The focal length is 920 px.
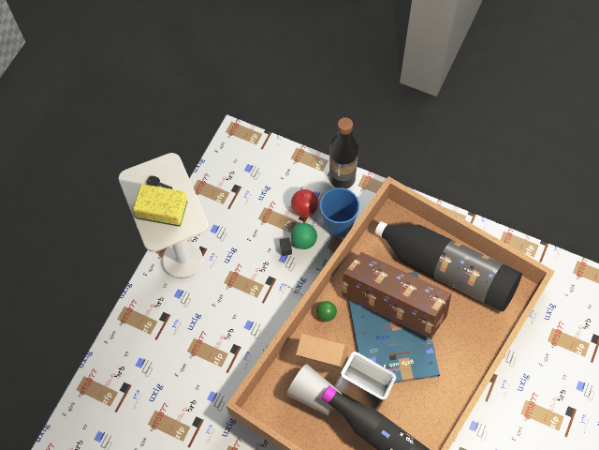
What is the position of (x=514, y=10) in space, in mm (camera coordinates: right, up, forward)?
(790, 786, 3376)

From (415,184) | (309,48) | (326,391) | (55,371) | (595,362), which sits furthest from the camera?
(309,48)

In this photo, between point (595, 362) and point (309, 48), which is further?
point (309, 48)

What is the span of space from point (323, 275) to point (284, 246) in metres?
0.130

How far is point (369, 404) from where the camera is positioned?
179.8 cm

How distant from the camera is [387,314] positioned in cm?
187.1

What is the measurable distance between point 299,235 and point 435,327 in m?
0.346

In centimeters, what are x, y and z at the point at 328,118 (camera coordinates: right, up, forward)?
(9.9, 36.9, 319.3)

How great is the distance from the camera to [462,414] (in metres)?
1.761

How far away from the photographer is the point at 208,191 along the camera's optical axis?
6.750 ft

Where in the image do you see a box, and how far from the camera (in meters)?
(396,294), 1.832 meters

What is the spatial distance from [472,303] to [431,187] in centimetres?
118.1

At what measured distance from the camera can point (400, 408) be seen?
72.49 inches

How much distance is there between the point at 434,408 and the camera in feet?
6.037

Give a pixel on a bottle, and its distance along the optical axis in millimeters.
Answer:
(343, 156), 1923 millimeters

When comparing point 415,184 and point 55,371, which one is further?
point 415,184

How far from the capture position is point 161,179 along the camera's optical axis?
1.743 metres

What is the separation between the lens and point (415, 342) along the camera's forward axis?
1883 millimetres

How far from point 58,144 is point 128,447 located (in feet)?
5.257
